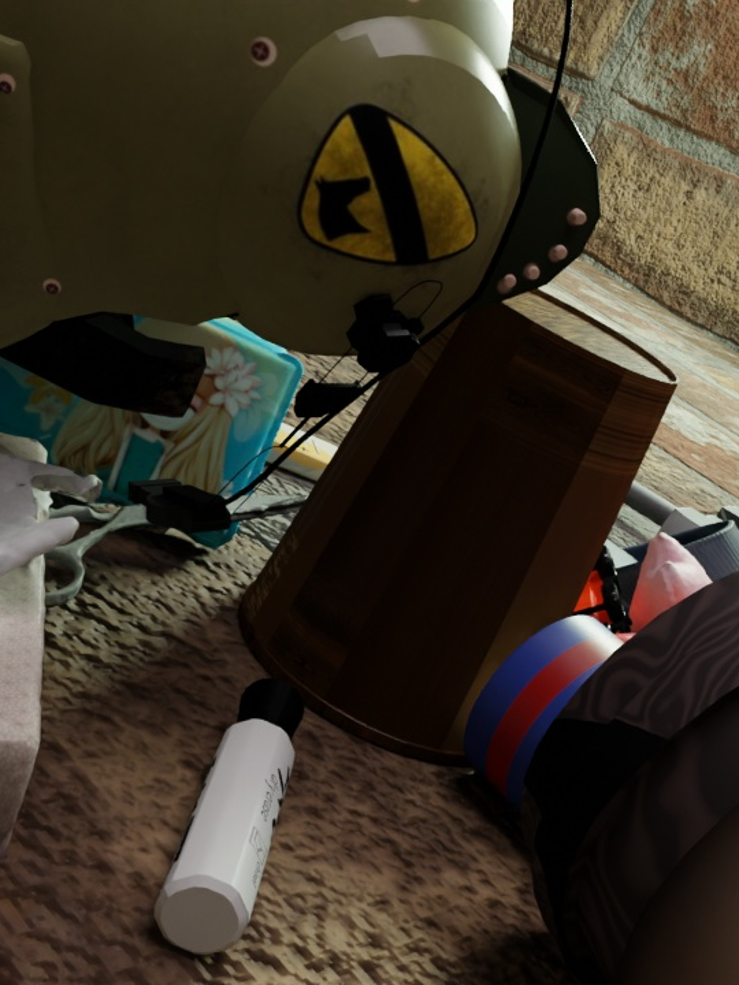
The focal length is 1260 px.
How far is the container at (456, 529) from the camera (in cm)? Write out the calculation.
Opposite edges: (589, 313), (330, 722)
Physical span ≈ 19.8 cm
Apparent span = √((589 − 330)² + (722 − 313)²) = 484 px
Distance = focal length × physical span / apparent span = 1260 × 19.8 / 484 = 51.5 cm
